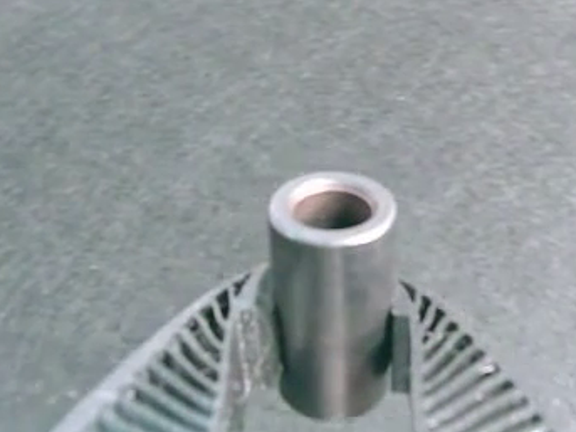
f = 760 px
(1) Determine the physical width of the sleeve @ (333, 259).
Solution: 0.020 m
(2) Next: overall length of the sleeve @ (333, 259).
Solution: 0.042 m
(3) Please report the distance between the lens and the sleeve @ (333, 259).
Solution: 0.113 m
